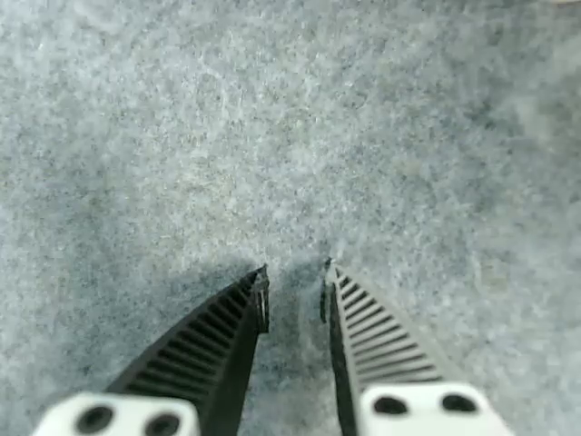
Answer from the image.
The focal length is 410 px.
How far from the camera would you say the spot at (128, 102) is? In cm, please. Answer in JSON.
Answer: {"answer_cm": 13.9}
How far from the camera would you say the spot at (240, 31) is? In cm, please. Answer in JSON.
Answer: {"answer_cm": 12.9}
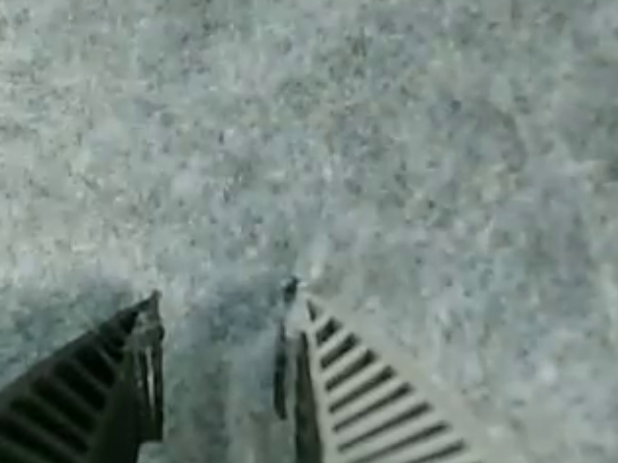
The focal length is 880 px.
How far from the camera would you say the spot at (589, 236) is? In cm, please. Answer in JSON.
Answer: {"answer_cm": 11.7}
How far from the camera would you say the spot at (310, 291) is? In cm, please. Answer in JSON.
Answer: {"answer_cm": 12.2}
